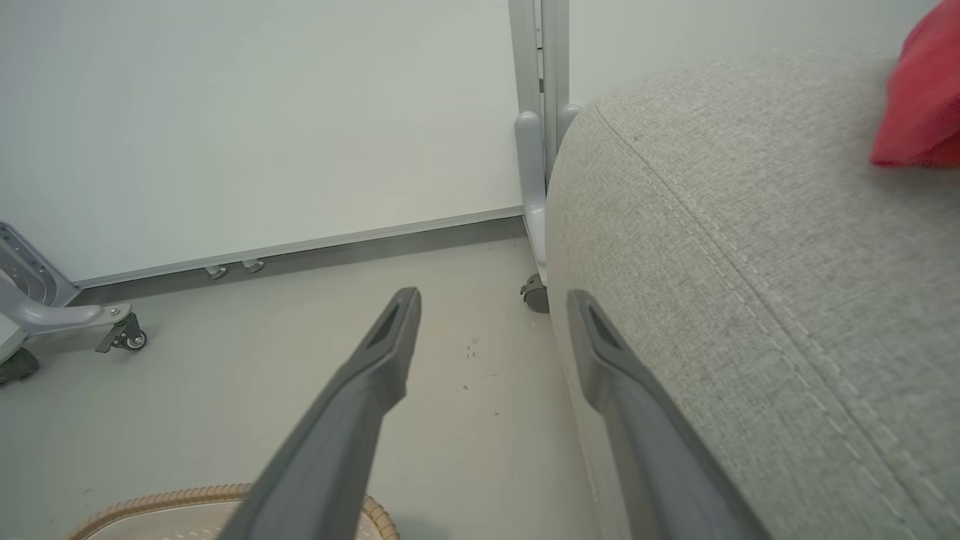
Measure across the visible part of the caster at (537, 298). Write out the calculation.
True span ≈ 5.7 cm
Opposite edges: (527, 280), (546, 313)
Apparent span = √((546 - 527)² + (313 - 280)²) = 38 px
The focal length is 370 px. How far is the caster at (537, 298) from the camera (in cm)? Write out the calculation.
Distance from the camera = focal length · true span / apparent span = 370 · 5.7 / 38 = 55.5 cm
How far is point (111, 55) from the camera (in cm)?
47.2
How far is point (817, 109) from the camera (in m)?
0.16
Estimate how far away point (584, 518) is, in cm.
35.0
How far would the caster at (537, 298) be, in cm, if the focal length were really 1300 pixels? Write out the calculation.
Distance from the camera = focal length · true span / apparent span = 1300 · 5.7 / 38 = 195.0 cm
